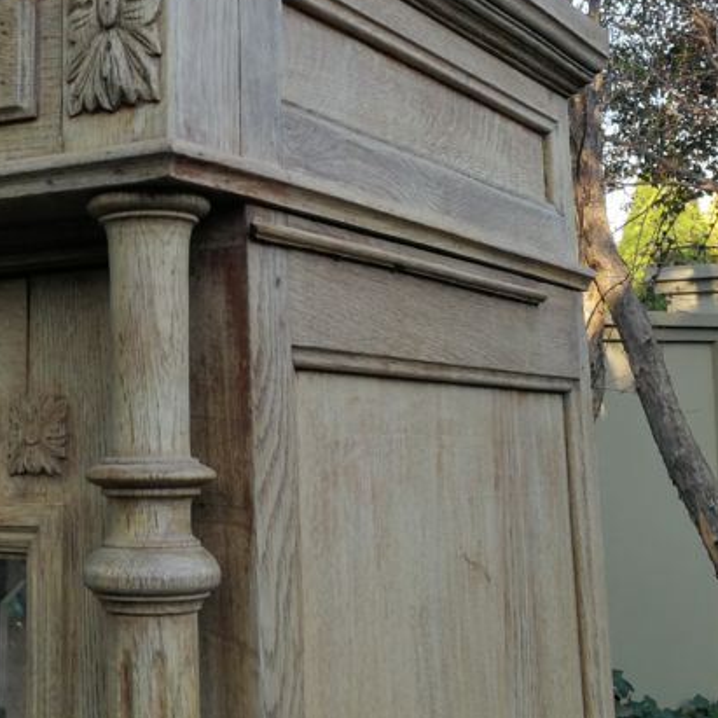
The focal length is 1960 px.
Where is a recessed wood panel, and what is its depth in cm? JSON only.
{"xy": [406, 103], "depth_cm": 161.4}
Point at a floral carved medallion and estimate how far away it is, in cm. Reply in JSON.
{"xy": [114, 6], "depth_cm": 129.1}
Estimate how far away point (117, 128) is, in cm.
127.5
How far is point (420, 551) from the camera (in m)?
1.541
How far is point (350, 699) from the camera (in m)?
1.418
